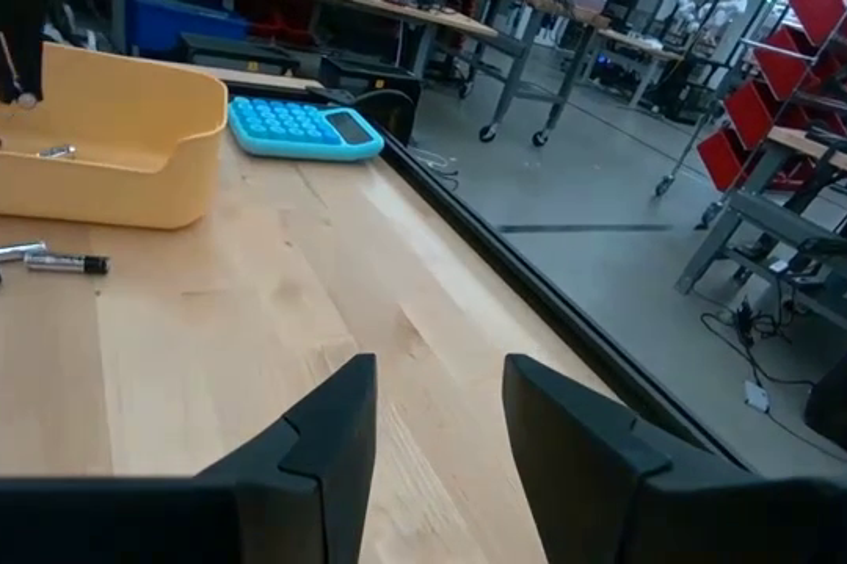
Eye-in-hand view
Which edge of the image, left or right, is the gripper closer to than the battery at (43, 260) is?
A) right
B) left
A

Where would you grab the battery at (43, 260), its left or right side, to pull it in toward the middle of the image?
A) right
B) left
A

